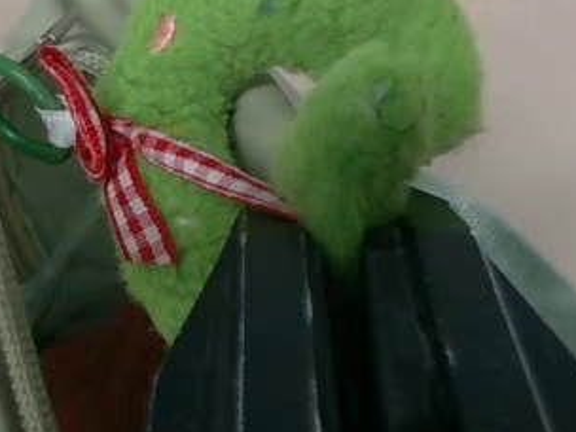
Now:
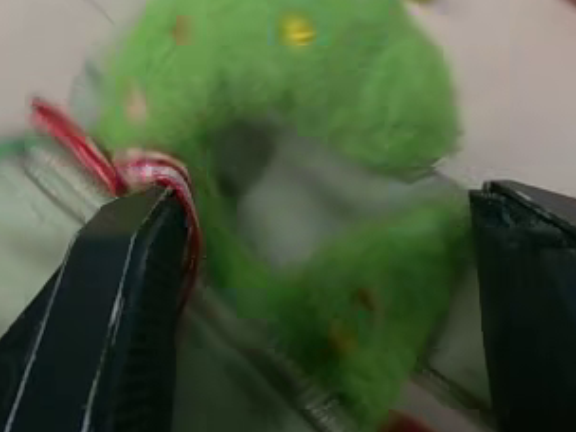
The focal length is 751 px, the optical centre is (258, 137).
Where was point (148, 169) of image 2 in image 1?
moved
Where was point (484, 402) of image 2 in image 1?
on the gripper
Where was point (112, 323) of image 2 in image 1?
on the gripper
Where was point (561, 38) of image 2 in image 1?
out of view
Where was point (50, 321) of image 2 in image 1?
on the gripper
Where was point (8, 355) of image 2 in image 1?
on the gripper
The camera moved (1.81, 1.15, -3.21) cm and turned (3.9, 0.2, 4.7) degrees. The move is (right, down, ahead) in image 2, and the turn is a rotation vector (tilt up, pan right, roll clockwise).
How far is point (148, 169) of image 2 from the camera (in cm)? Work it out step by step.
Match in image 1: it moved, so can't triangulate
Estimated depth ≈ 10.9 cm
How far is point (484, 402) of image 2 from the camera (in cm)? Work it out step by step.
Match in image 1: it moves with the camera, so can't triangulate
Estimated depth ≈ 9.7 cm
